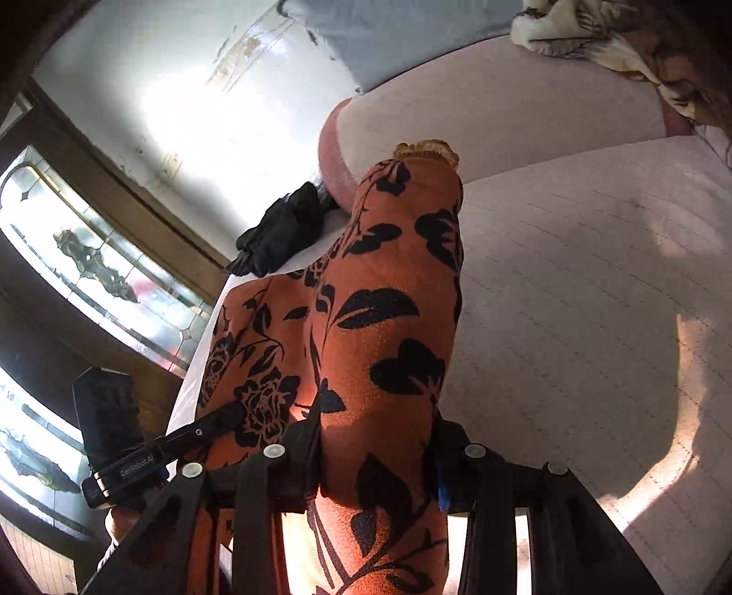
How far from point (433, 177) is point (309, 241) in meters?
0.494

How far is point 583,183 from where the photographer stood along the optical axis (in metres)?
0.260

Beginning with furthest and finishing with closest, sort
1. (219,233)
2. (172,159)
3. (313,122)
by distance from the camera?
(219,233)
(172,159)
(313,122)

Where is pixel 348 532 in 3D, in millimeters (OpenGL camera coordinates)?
(-7, -66, -69)

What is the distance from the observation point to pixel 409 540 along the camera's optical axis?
69 mm

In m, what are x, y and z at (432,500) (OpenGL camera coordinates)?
(0.020, -0.058, -0.077)

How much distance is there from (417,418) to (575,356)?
0.180 metres

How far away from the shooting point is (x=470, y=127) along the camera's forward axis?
35.3 centimetres

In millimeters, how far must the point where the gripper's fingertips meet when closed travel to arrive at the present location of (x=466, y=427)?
126

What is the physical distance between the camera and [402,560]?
6.5 centimetres

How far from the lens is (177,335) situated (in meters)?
0.986

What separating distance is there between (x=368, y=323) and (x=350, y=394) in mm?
25

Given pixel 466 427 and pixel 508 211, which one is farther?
pixel 508 211

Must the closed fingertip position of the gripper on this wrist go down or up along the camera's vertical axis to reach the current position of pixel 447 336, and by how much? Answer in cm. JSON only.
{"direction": "up", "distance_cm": 3.1}

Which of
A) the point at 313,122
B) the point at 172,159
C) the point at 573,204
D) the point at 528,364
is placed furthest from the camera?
the point at 172,159

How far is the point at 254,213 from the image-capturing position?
41.20 inches

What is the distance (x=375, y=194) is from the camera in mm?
127

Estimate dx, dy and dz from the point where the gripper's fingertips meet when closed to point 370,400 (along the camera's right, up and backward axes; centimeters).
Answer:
(-0.1, 1.1, 4.2)

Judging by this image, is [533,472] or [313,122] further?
[313,122]

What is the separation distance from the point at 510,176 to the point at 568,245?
193 millimetres

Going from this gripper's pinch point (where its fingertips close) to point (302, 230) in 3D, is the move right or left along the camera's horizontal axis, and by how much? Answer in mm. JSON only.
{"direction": "left", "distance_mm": 146}

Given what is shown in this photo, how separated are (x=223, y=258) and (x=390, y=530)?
1358 millimetres

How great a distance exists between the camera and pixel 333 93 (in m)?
0.571

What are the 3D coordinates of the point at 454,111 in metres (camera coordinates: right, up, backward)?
(0.135, 0.339, -0.347)

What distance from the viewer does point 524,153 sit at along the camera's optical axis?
34.3 centimetres

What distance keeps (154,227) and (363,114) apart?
3.418 feet

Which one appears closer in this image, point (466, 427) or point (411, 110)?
point (466, 427)
